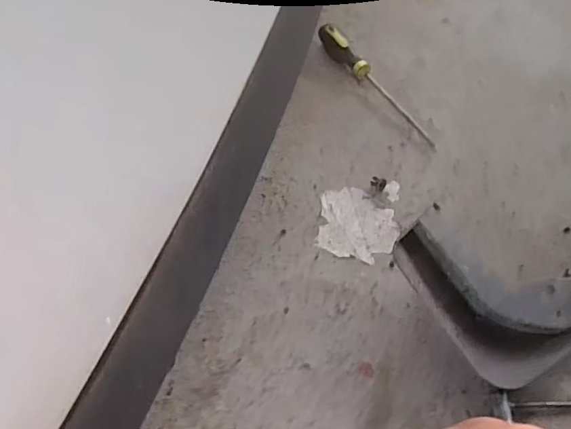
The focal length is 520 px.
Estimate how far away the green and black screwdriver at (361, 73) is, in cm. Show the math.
Opposite edges: (325, 23), (432, 147)
Actual size parallel to the image plane ≈ 22.9 cm
Size in the image = √((432 − 325)² + (147 − 23)²) = 164 px
Distance from the camera = focal length × actual size ÷ size in the image = 520 × 22.9 ÷ 164 = 72.6 cm
